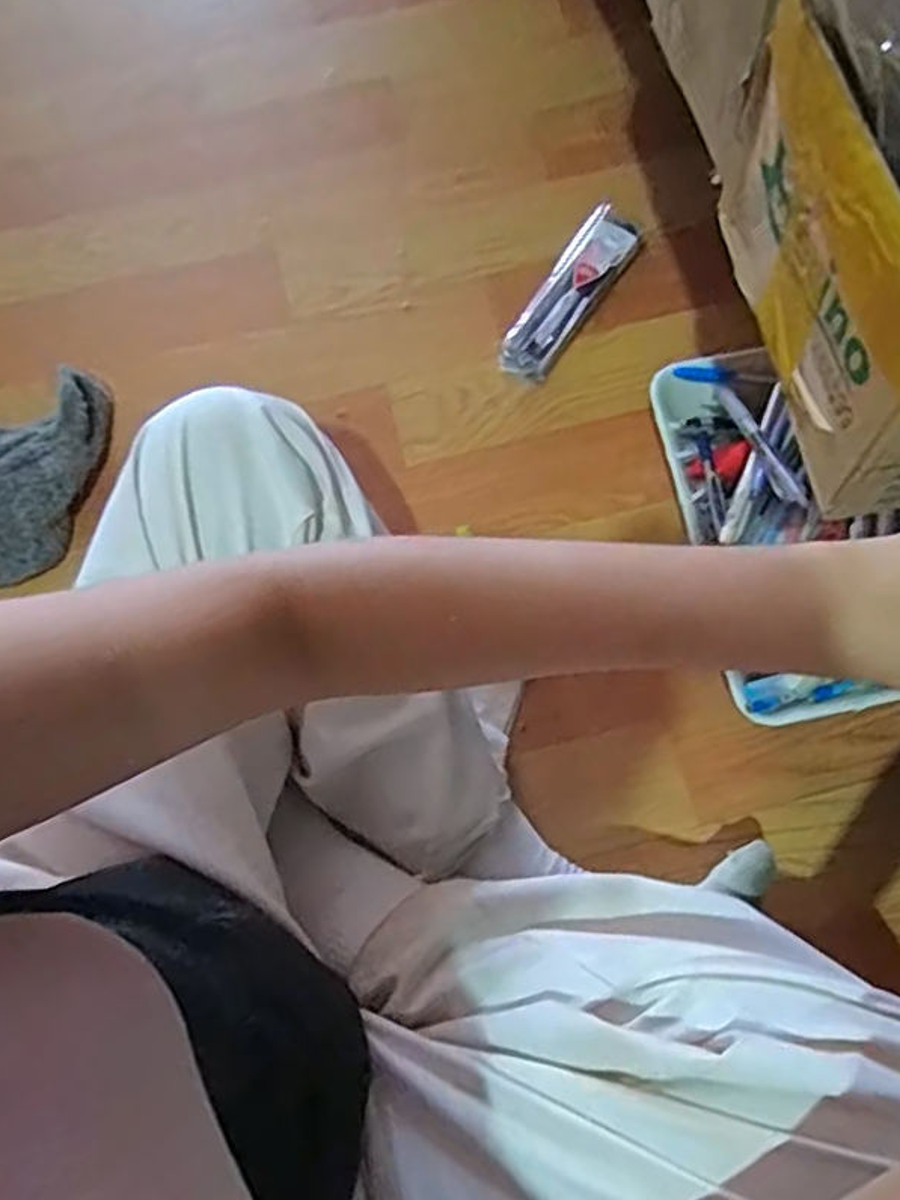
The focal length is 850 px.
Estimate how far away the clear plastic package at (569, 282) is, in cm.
71.1
